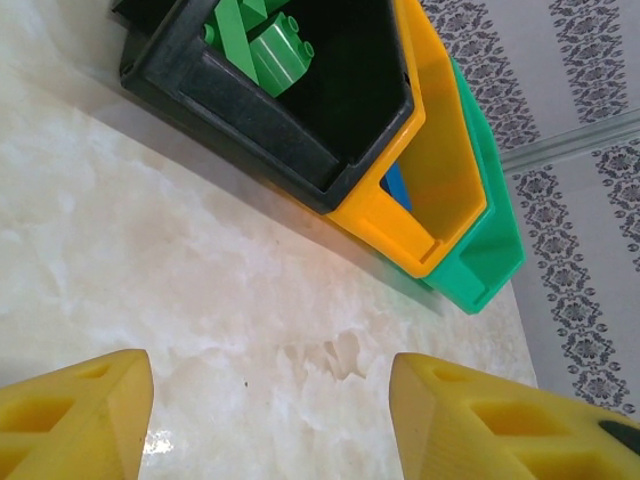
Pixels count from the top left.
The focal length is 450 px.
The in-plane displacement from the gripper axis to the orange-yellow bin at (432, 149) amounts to 11.9 centimetres to the right and 3.2 centimetres down.
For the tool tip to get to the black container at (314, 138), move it 1.9 centimetres to the right, 1.4 centimetres up and 12.2 centimetres forward.
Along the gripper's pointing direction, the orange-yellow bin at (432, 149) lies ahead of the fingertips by 24.6 centimetres.
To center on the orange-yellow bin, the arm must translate right.
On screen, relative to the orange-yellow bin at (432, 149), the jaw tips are lower.
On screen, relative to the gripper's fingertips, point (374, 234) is higher.
